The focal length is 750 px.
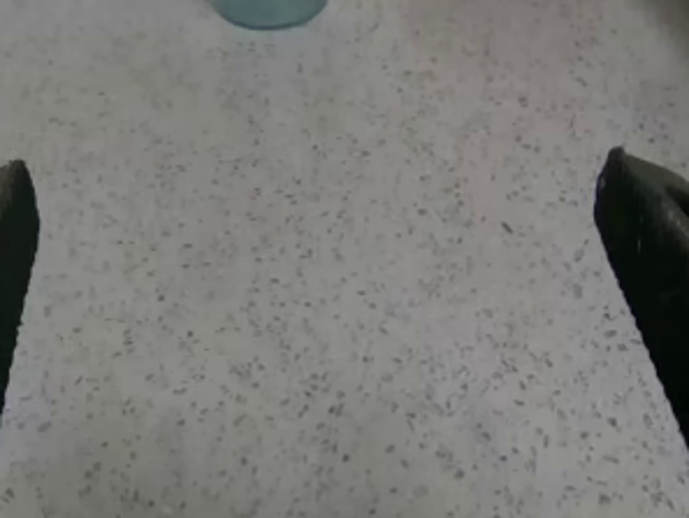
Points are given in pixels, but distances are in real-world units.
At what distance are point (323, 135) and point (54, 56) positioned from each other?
18.4 centimetres

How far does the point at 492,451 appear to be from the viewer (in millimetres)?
277

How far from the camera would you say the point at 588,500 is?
266 mm

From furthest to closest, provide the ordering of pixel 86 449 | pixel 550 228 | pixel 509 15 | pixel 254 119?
pixel 509 15 > pixel 254 119 > pixel 550 228 > pixel 86 449

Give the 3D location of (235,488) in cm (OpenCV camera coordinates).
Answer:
(-3.9, 8.0, 26.5)

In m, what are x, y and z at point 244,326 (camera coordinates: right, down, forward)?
(-0.042, 0.028, 0.310)

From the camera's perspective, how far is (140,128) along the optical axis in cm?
39.1

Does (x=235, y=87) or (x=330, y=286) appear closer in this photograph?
(x=330, y=286)

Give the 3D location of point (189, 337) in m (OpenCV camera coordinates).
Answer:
(-0.064, 0.032, 0.306)

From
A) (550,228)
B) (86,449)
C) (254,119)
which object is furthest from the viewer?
(254,119)

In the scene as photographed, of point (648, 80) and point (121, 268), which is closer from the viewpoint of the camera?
point (121, 268)

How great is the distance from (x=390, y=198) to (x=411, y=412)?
0.111 meters

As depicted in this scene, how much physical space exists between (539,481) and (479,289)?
0.276 ft

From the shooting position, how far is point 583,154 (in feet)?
1.236

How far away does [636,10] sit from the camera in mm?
457

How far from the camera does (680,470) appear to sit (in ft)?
0.899

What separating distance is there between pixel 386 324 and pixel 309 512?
0.083m

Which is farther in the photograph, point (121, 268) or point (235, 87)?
point (235, 87)

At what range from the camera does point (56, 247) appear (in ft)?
1.106

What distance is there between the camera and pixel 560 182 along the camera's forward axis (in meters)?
0.365

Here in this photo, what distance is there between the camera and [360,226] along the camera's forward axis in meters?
0.346

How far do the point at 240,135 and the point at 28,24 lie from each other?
0.624 feet

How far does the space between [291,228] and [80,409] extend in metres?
0.123
